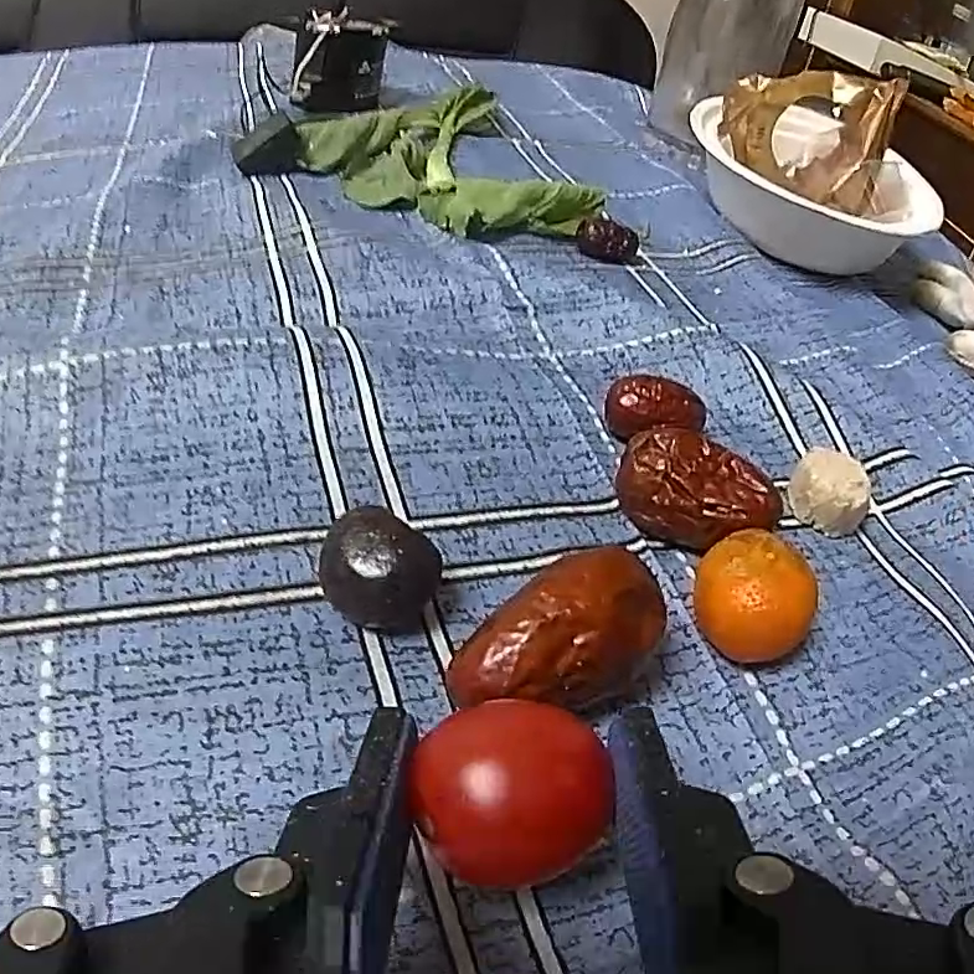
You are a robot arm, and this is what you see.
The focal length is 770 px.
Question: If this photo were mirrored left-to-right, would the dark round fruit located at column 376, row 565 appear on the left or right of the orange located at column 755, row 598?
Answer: right

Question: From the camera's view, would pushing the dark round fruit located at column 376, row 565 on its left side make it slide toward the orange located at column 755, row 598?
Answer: yes

